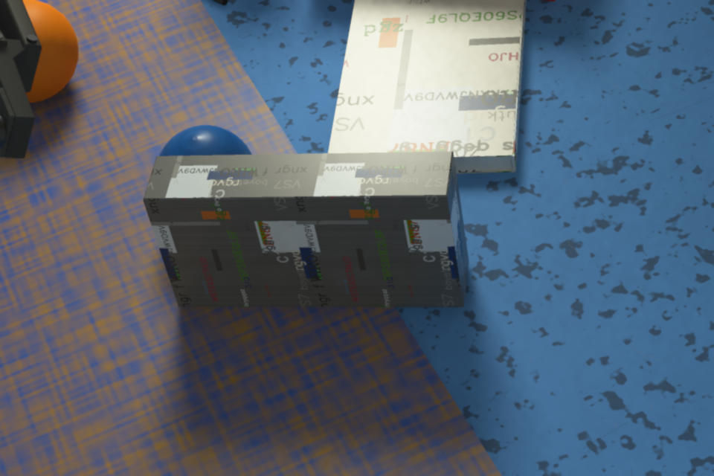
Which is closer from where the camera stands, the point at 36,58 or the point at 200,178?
the point at 36,58

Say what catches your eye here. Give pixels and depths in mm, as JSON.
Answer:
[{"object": "box", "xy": [311, 229], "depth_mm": 977}]

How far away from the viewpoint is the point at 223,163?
3.245ft

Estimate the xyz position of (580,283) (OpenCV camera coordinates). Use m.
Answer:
(0.138, 0.028, 1.012)

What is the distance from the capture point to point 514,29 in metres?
1.170

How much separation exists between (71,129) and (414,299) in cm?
32.0

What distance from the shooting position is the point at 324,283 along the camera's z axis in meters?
1.011

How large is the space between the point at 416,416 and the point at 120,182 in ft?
0.997

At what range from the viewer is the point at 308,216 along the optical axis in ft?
3.179

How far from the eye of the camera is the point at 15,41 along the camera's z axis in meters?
0.685

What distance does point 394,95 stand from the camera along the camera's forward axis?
1.138m

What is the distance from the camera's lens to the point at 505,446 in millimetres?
934

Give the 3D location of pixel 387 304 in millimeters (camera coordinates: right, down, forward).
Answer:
(19, 41, 1017)

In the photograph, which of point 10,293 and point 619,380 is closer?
point 619,380

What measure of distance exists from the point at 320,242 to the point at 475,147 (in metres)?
0.159

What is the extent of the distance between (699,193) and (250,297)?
11.59 inches

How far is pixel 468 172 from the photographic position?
109.5cm

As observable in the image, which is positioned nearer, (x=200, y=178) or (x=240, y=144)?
(x=200, y=178)
